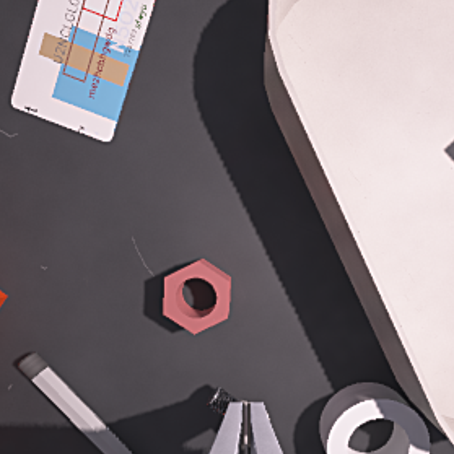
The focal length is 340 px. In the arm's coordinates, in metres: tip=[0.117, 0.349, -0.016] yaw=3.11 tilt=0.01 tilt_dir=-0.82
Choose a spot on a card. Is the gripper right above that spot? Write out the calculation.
Card: pixel (85, 43)
Where the gripper would land: (246, 408)
Offset right in the picture ≈ -0.082 m
Offset up in the picture ≈ 0.186 m
Picture right, in the arm's axes = (cos(yaw), sin(yaw)) = (cos(3.11), sin(3.11)) = (-1.000, 0.032)
Picture up, in the arm's axes = (-sin(yaw), cos(yaw)) = (-0.032, -1.000)
Move = offset right * picture right + offset up * picture up = -0.082 * (-1.000, 0.032) + 0.186 * (-0.032, -1.000) = (0.076, -0.189) m
Target = tip + move = (0.117, 0.349) + (0.076, -0.189) = (0.193, 0.160) m
Distance to move = sqrt(0.076^2 + (-0.189)^2) = 0.204 m
Lined up (within 0.02 m)? 0.204 >= 0.02, so no
